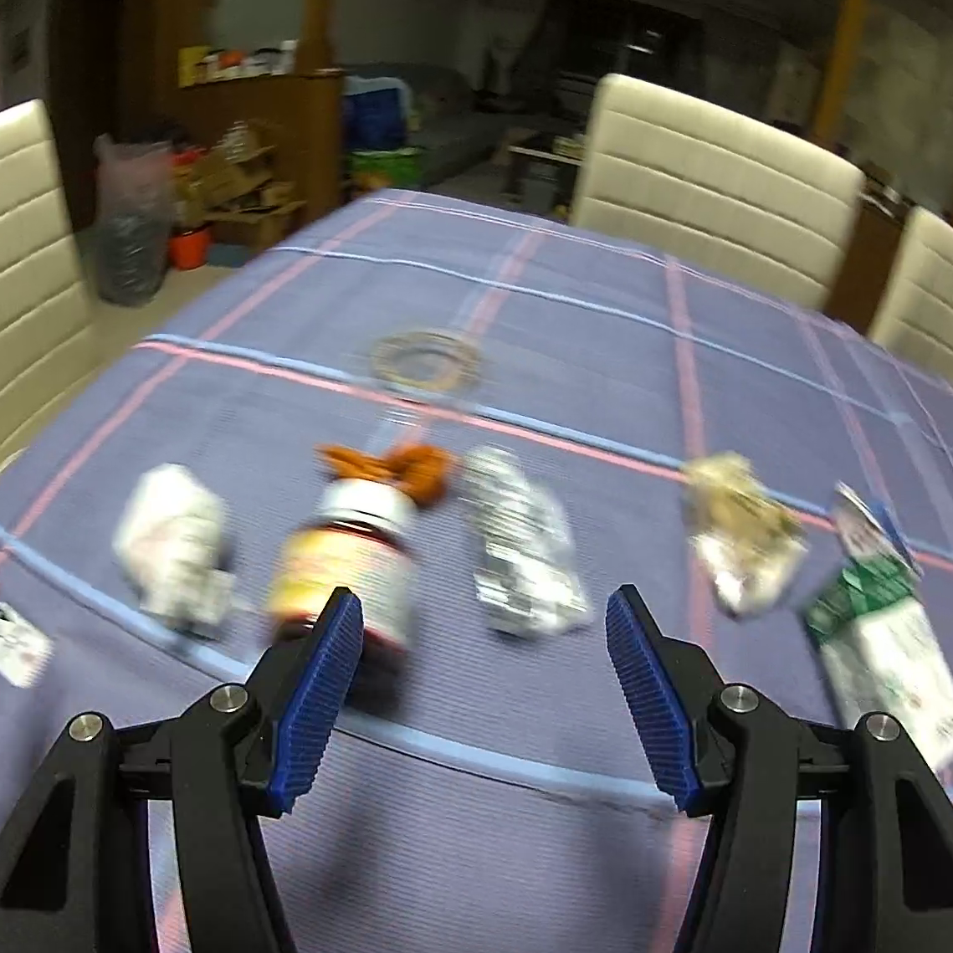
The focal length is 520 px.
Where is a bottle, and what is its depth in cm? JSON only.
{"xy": [352, 566], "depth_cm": 14.7}
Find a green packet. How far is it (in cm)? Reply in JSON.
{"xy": [883, 642], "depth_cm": 15.5}
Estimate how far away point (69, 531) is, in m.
0.179
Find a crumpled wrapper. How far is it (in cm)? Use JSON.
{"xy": [520, 554], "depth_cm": 18.5}
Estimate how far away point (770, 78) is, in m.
3.088
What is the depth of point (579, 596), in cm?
18.9
